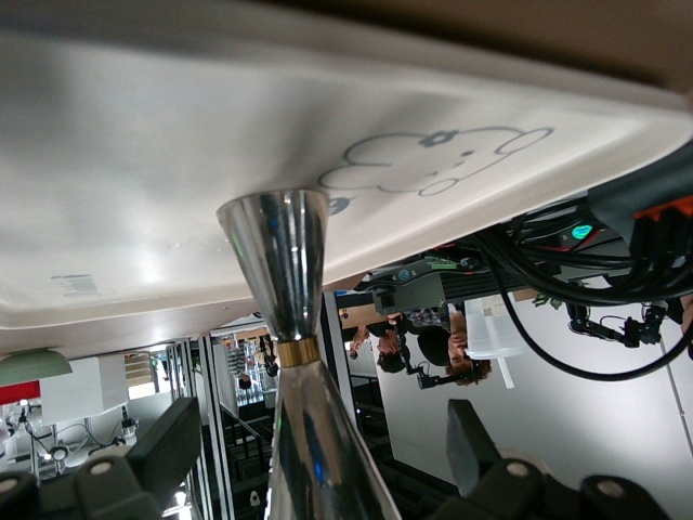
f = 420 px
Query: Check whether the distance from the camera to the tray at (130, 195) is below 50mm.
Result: No
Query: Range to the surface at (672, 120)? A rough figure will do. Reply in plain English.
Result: The distance between the lens and the surface at (672, 120) is 106mm.
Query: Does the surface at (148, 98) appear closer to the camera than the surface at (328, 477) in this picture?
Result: Yes
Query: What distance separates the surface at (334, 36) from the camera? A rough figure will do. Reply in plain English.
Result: Looking through the camera, the surface at (334, 36) is about 63mm away.
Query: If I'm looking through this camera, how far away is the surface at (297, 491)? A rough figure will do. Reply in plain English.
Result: The surface at (297, 491) lies at roughly 122mm from the camera.
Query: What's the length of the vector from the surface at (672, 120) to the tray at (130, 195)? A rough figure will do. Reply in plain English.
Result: A straight line from the surface at (672, 120) to the tray at (130, 195) would be 145mm long.
